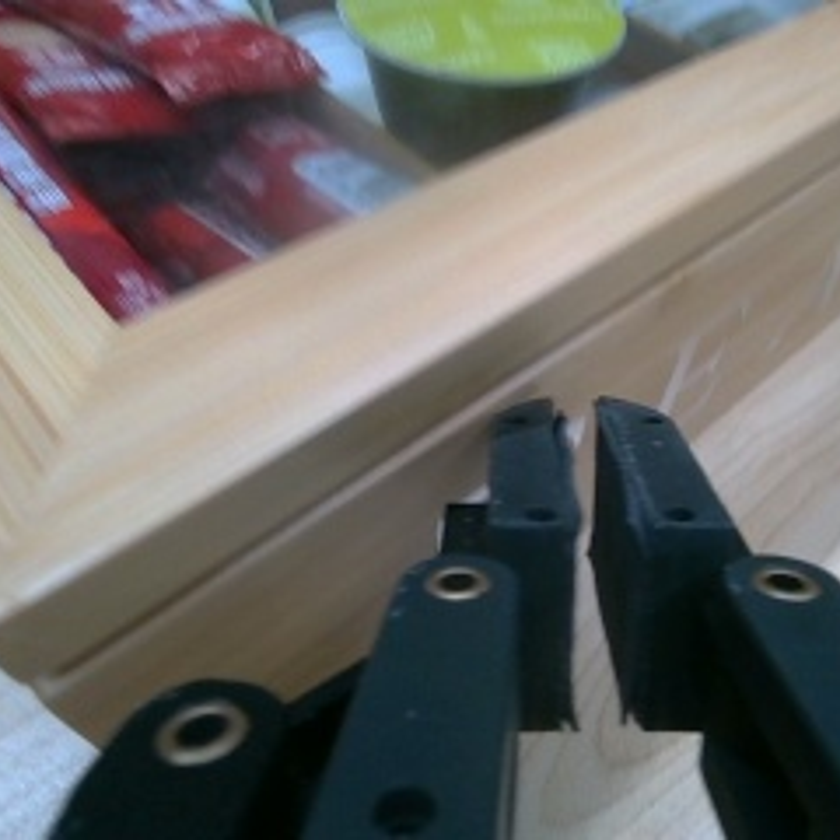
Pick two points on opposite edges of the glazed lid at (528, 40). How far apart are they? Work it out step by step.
True span ~ 4.8 cm
Edge pixels: (358, 40), (621, 40)
Span in the image = 621 - 358 = 263 px
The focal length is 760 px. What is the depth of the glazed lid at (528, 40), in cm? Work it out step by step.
Depth = focal length * true span / span in the image = 760 * 4.8 / 263 = 13.9 cm
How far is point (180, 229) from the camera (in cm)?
13.1
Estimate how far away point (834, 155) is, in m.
0.13
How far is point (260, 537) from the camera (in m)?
0.08
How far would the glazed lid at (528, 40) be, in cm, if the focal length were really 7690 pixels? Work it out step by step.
Depth = focal length * true span / span in the image = 7690 * 4.8 / 263 = 140.3 cm
